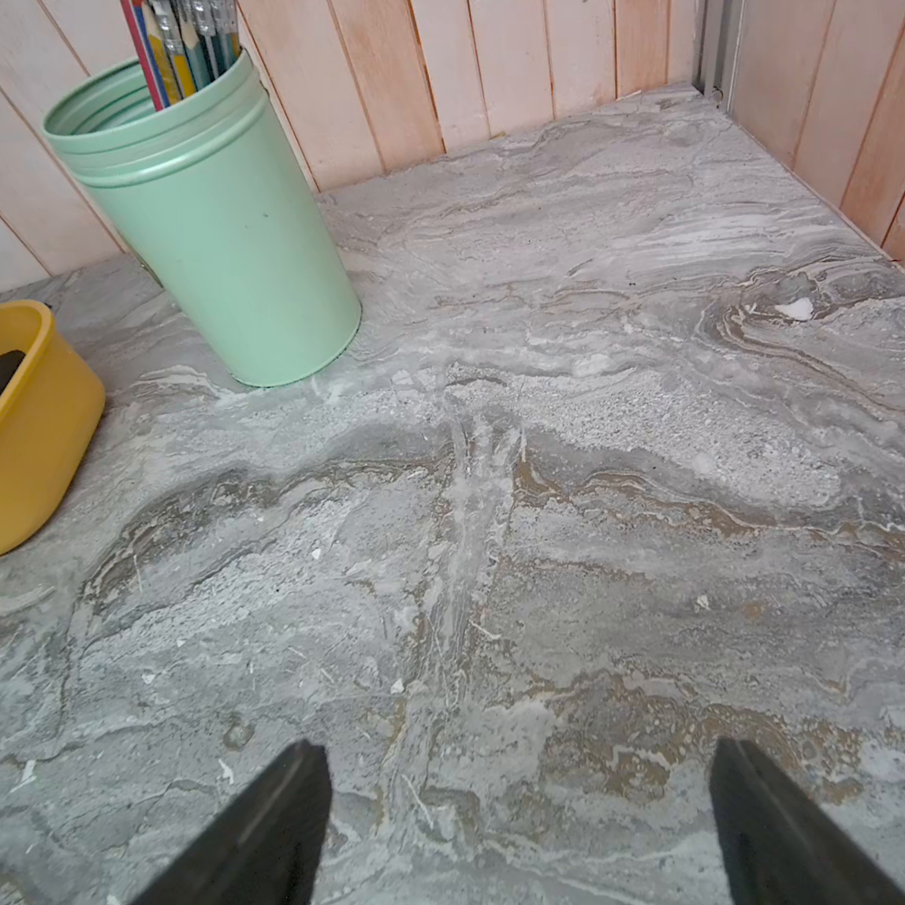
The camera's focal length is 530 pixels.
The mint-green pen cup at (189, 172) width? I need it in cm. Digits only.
10.2
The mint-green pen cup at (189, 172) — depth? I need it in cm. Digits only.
27.1
